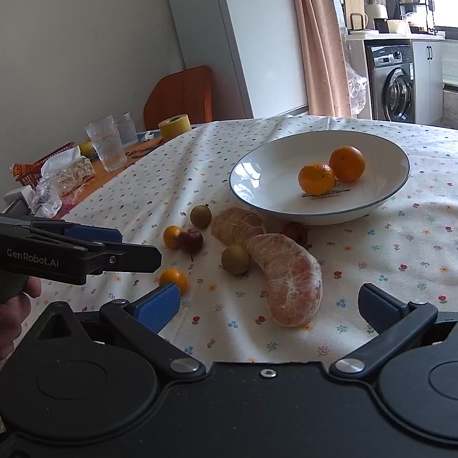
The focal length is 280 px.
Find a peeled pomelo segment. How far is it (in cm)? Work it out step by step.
Position in the image: (294, 276)
Edges: (267, 284), (319, 266)
Size in pixels = √((319 - 267)² + (284 - 266)²) = 55 px
Actual size ≈ 4.3 cm
Distance from the camera = focal length × actual size / size in pixels = 280 × 4.3 / 55 = 21.9 cm
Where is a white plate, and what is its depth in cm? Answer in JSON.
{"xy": [264, 178], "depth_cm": 36.0}
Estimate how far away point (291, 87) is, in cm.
120.6
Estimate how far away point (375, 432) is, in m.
0.036
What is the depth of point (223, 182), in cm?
40.4
